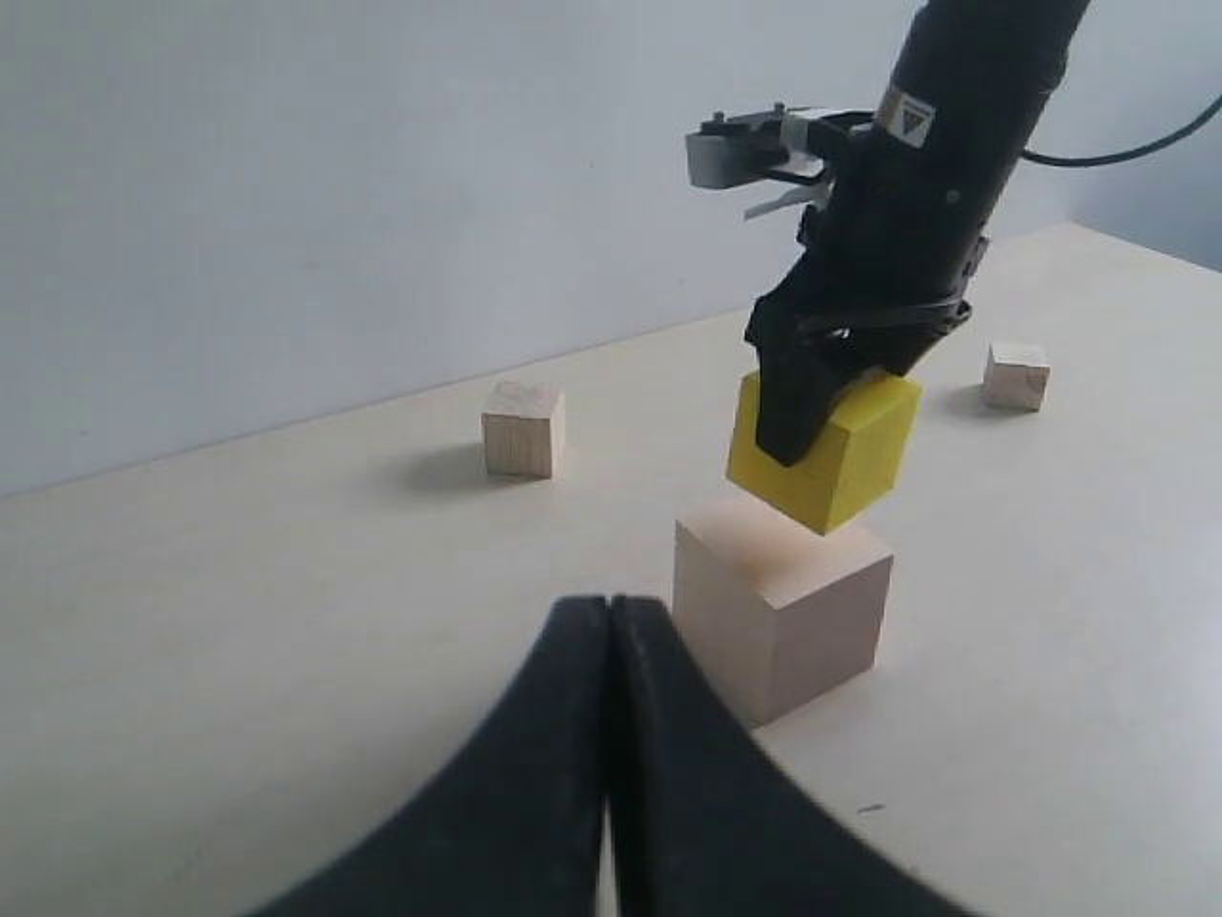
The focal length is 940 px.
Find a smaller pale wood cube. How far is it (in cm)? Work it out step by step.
Location: (524, 415)
Edge pixels: (524, 384), (524, 476)
Size in pixels = 476 - 384 = 92 px
Real size ≈ 6.6 cm
Distance from the camera = focal length · real size / size in pixels = 940 · 6.6 / 92 = 67.4 cm
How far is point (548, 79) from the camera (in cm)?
71.3
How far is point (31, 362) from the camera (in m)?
0.624
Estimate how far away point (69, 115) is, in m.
0.571
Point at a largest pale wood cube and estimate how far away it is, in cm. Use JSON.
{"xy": [778, 602], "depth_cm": 44.2}
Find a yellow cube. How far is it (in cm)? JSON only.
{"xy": [850, 467], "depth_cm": 41.9}
